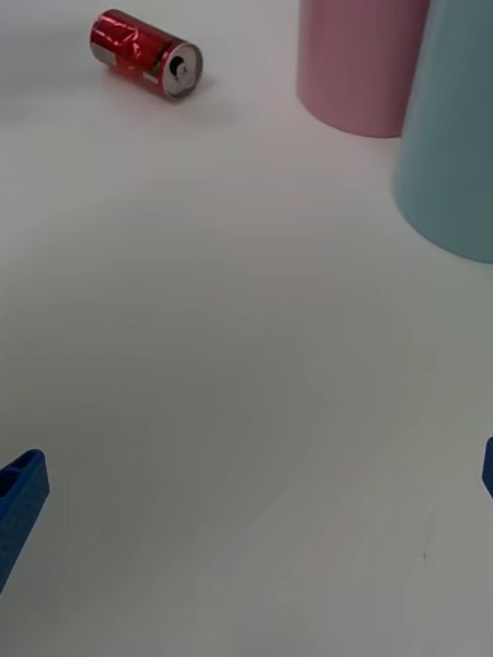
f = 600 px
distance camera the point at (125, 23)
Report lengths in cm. Looks like 51.7 centimeters.
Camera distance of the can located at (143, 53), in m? That's 0.505 meters.
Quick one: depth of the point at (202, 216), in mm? Its depth is about 451 millimeters.
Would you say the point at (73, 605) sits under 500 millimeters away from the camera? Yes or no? yes
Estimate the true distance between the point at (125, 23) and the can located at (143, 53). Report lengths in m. I get 0.040 meters.
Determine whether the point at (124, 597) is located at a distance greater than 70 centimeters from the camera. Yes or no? no
